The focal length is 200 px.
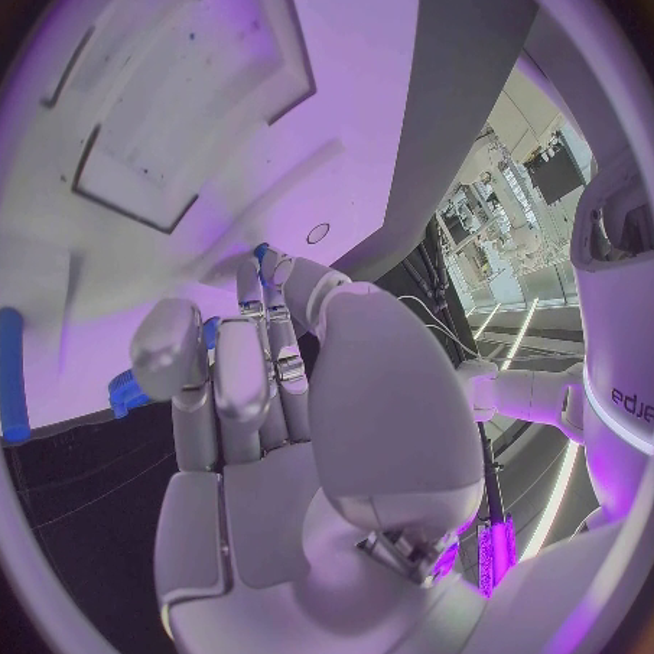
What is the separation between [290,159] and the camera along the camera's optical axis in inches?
3.28

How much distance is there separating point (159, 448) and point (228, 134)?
881mm

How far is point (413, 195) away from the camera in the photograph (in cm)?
21.7

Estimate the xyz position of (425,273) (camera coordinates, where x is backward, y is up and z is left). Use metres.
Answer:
(-0.653, 0.157, -0.361)

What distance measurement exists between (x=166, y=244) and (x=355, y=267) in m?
0.310

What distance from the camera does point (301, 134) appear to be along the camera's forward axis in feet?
0.244

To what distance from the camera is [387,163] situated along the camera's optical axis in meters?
0.132

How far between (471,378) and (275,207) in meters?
0.459

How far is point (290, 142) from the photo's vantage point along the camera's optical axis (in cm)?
7.4

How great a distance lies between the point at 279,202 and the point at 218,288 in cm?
7.2

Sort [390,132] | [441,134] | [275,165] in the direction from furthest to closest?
[441,134], [390,132], [275,165]

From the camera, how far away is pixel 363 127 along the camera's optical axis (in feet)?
0.293

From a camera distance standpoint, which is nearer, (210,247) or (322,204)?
(210,247)

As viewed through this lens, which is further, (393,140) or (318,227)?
(318,227)

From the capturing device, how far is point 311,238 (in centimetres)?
16.0

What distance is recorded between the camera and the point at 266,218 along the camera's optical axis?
0.108m

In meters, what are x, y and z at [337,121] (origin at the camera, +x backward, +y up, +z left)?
(-0.078, 0.084, -0.006)
